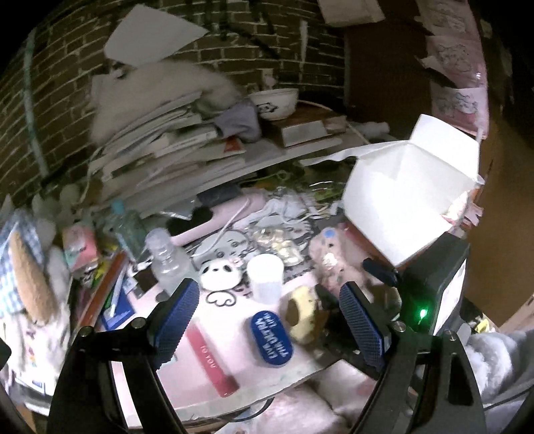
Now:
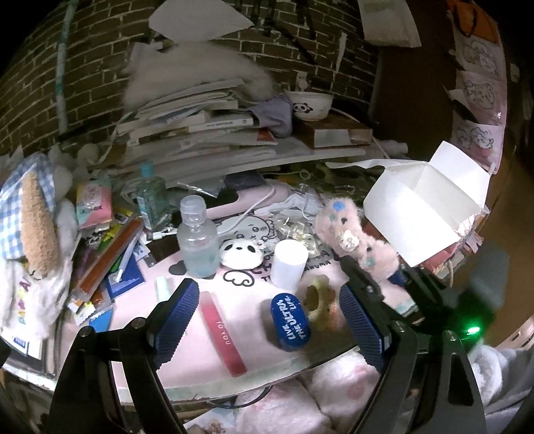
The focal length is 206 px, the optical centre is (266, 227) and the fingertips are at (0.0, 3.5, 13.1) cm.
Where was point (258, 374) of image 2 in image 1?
[246, 393]
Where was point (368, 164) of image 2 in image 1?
[341, 156]
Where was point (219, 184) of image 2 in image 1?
[191, 205]
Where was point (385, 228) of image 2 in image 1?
[366, 227]
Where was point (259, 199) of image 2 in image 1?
[235, 212]
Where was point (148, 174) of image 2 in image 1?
[120, 210]
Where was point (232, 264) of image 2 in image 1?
[211, 286]
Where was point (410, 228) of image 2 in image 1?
[392, 222]
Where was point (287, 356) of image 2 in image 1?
[272, 374]
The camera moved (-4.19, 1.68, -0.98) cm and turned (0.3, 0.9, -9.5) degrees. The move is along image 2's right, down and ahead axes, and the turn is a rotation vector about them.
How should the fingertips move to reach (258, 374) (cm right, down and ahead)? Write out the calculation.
Match in image 1: (246, 393)
Lens distortion: too large to triangulate
Estimated depth ≈ 16.9 cm
Right of the camera ≈ -0.8 cm
Down from the camera ≈ 14.8 cm
From the fingertips = (right, down, depth) - fingertips = (-0.8, 14.8, 16.9) - (0.0, 3.5, 13.1) = (-0.8, 11.3, 3.8) cm
If I closed now, would that point be between the fingertips? no
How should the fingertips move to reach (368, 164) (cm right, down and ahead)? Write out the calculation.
Match in image 1: (341, 156)
Lens distortion: too large to triangulate
Estimated depth ≈ 29.1 cm
Right of the camera ≈ 16.4 cm
Down from the camera ≈ -10.1 cm
From the fingertips = (right, down, depth) - fingertips = (16.4, -10.1, 29.1) - (0.0, 3.5, 13.1) = (16.4, -13.6, 16.0) cm
If I closed now, would that point be between the fingertips? no
